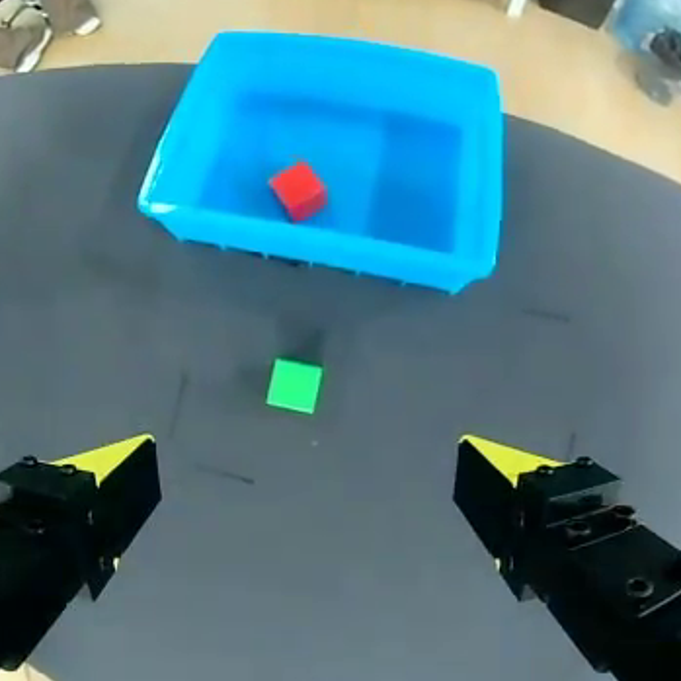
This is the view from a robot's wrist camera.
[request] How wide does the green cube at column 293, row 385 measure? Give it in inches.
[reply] 1.3 inches
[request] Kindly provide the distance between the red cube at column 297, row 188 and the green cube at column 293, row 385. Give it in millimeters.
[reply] 135 millimeters
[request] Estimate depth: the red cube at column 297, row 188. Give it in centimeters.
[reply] 28.3 centimeters
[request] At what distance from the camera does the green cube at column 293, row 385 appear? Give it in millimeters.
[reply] 258 millimeters
